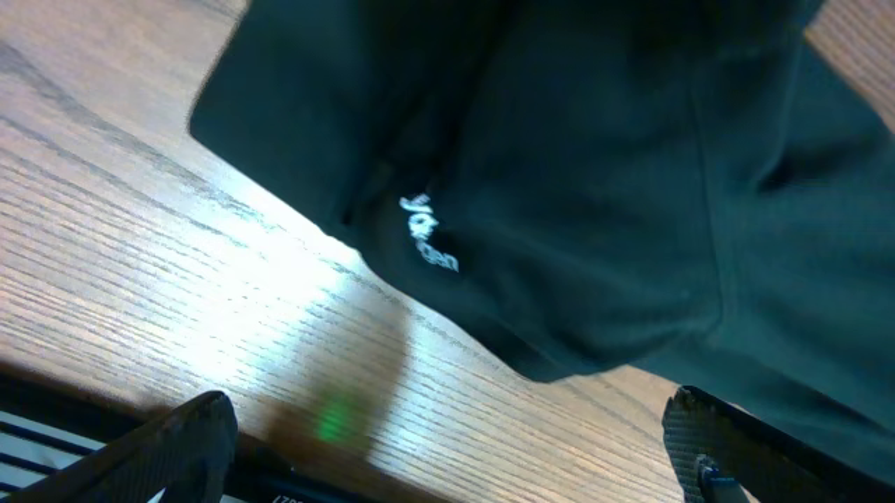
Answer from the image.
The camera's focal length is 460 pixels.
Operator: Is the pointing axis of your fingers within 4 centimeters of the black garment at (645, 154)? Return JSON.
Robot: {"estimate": false}
